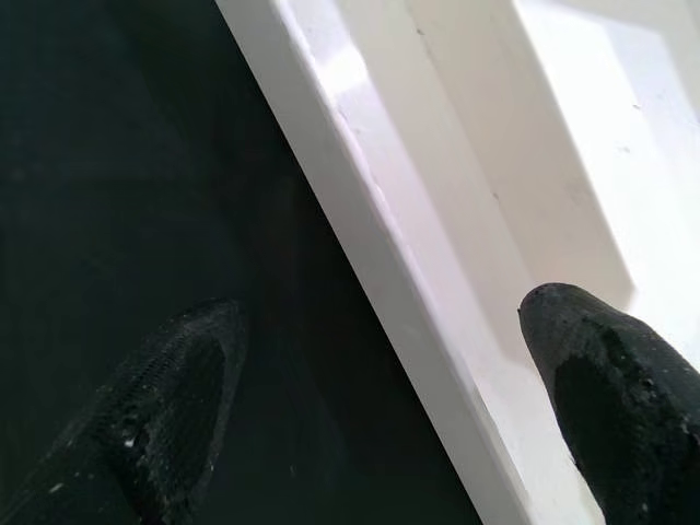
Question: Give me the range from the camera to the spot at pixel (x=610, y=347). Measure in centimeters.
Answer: Around 6.9 cm

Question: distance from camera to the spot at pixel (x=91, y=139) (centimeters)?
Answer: Around 12.5 cm

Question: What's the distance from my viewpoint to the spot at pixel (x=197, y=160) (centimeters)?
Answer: Around 13.6 cm

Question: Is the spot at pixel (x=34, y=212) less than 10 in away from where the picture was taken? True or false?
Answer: True

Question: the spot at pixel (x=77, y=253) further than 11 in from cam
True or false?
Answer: False

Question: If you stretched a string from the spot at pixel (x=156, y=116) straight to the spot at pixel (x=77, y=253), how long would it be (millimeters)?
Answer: Around 46 mm

